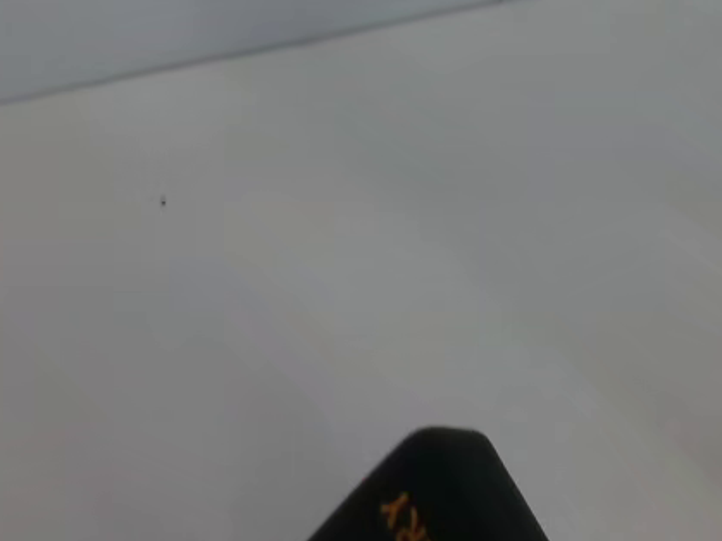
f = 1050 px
Is it the surface at (207, 74) or the surface at (407, 23) that's farther from the camera? Answer: The surface at (407, 23).
Need depth of the surface at (316, 167) from the camera. Report lengths in centimetres. Answer: 43.6 cm.
How far into the scene is the surface at (298, 100), counting from the camera (centimetres)? Answer: 47.0 cm.
What is the distance between the camera and the surface at (450, 161) (centimetres)? Answer: 46.8 cm.
What is the depth value of the surface at (409, 133) (centimetres)? Answer: 47.6 cm.
the camera and the surface at (538, 176) more than 100 cm apart? Answer: No.
